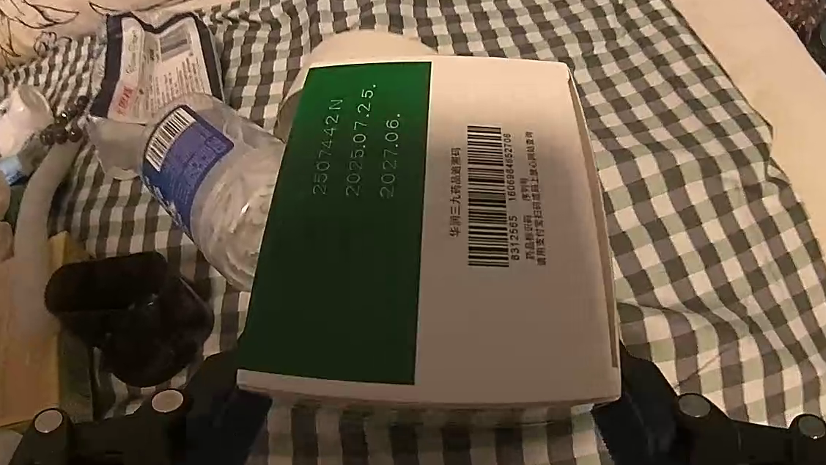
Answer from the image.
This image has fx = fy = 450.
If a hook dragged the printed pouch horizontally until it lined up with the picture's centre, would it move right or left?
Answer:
right
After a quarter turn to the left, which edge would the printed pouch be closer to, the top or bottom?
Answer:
bottom
